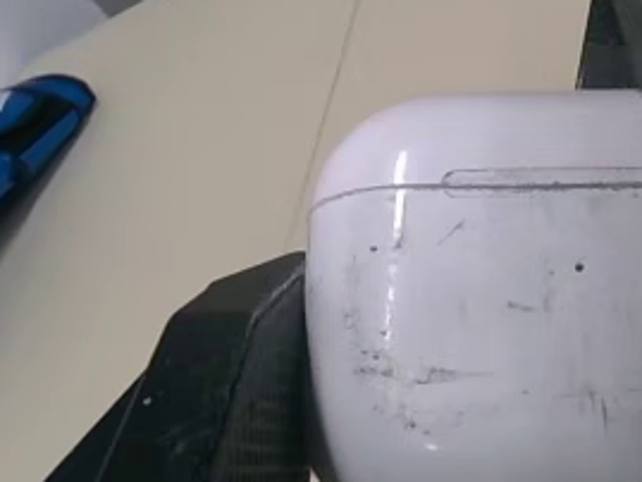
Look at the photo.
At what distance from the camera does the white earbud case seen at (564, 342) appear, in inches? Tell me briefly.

It's about 3.0 in away.

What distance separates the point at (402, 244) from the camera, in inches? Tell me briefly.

About 3.3 in.

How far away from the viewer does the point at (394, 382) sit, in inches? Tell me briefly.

The camera is 3.1 in from the point at (394, 382).

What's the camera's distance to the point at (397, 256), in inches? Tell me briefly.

3.3 in from the camera.

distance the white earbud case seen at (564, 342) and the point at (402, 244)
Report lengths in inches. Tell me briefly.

Somewhere around 0.7 in.

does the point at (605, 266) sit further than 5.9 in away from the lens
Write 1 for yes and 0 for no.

0

